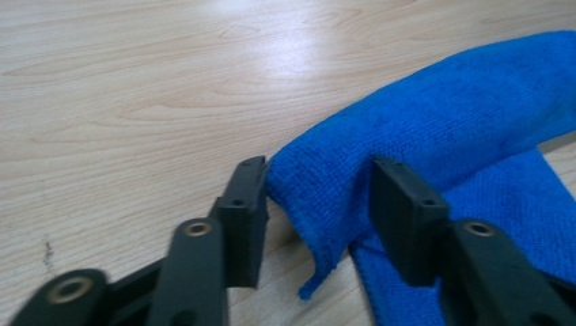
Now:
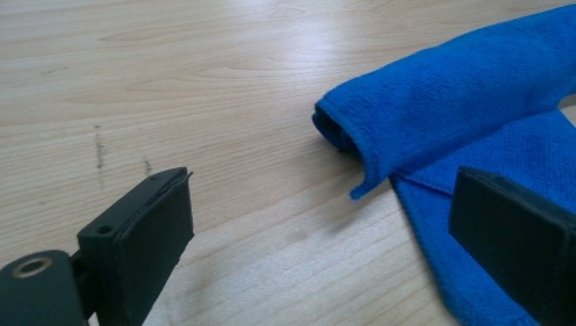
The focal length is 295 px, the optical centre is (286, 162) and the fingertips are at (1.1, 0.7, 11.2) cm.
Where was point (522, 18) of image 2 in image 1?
[496, 44]
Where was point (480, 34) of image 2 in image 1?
[451, 66]
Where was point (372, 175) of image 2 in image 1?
[325, 268]
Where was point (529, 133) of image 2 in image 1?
[504, 183]
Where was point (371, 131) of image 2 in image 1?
[320, 217]
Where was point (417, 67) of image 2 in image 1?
[377, 120]
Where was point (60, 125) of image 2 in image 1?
out of view
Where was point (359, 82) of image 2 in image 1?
[306, 142]
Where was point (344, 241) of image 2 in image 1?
out of view
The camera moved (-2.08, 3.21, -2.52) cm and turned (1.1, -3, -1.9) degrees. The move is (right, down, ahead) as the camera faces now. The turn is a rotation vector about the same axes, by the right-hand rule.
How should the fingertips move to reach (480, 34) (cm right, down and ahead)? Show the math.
Match in image 1: (451, 66)
Lens distortion: small
With the camera's turn undone = (451, 66) rotated by (-1.1, 3, 1.9) degrees = (474, 75)
Parallax in y = 75 - 34 = 41 px
Pixels from centre = 75 - 162 = -87 px
Depth = (focal length * move down - pixels from centre * move ahead) / parallax = (295 * 3.21 - (-87) * (-2.52)) / 41 = (946.95 - 219.24) / 41 = 727.71 / 41 = 17.7 cm
Right of the camera = (x - centre x) * depth / focal length = (480 - 286) * 17.7 / 295 = 11.6 cm
Down from the camera = (y - centre y) * depth / focal length = (34 - 162) * 17.7 / 295 = -7.7 cm
From the fingertips = (right, down, depth) - fingertips = (11.6, -7.7, 17.7) - (1.1, 0.7, 11.2) = (10.5, -8.4, 6.5) cm
Between the fingers? no
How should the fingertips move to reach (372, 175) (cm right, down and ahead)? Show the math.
Match in image 1: (325, 268)
Lens distortion: small
With the camera's turn undone = (325, 268) rotated by (-1.1, 3, 1.9) degrees = (337, 277)
Parallax in y = 277 - 175 = 102 px
Pixels from centre = 277 - 162 = 115 px
Depth = (focal length * move down - pixels from centre * move ahead) / parallax = (295 * 3.21 - 115 * (-2.52)) / 102 = (946.95 - (-289.8)) / 102 = 1236.75 / 102 = 12.1 cm
Right of the camera = (x - centre x) * depth / focal length = (372 - 286) * 12.1 / 295 = 3.5 cm
Down from the camera = (y - centre y) * depth / focal length = (175 - 162) * 12.1 / 295 = 0.5 cm
From the fingertips = (right, down, depth) - fingertips = (3.5, 0.5, 12.1) - (1.1, 0.7, 11.2) = (2.4, -0.2, 0.9) cm
Between the fingers? maybe
